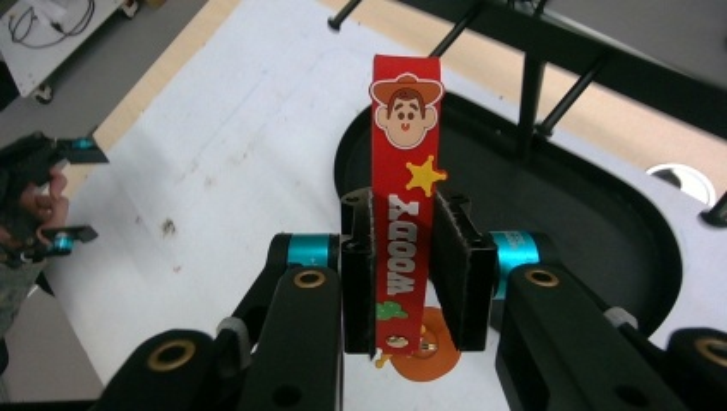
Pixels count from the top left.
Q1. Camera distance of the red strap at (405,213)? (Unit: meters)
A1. I'd say 0.104 meters.

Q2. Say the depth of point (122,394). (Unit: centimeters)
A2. Looks like 4.8 centimeters.

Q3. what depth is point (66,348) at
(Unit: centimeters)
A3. Around 120.8 centimeters.

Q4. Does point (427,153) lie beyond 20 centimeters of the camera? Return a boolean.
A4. False

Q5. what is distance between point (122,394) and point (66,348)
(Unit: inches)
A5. That's roughly 61.3 inches.

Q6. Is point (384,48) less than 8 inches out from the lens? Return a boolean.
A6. False

